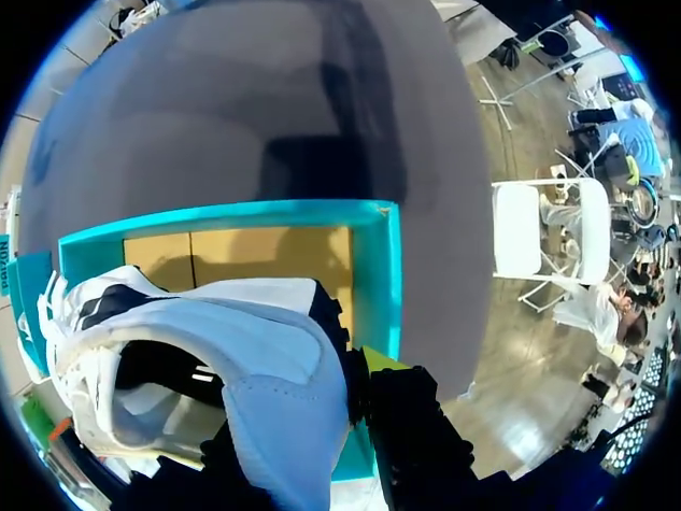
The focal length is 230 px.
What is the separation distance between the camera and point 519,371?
132.4cm

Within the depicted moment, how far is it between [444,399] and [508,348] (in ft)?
4.867

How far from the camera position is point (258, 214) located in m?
0.141

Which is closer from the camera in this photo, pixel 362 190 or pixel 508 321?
pixel 362 190

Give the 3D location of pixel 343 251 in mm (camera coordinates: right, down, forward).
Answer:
(4, -5, 278)

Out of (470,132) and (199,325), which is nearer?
(199,325)

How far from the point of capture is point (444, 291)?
0.308m

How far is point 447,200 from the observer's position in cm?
29.6

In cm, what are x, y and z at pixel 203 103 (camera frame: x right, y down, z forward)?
(-20.4, -23.0, 23.9)

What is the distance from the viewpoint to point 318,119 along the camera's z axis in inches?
10.45

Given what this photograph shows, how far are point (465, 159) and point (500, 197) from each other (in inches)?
23.85

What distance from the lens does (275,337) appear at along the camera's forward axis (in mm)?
76

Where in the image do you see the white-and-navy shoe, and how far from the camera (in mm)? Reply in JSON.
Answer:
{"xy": [211, 352], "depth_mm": 61}

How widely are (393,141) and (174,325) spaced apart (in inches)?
12.30

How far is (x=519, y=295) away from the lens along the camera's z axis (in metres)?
1.234

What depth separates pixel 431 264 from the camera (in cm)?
30.1

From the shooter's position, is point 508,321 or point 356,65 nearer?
point 356,65

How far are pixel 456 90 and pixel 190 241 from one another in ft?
1.599
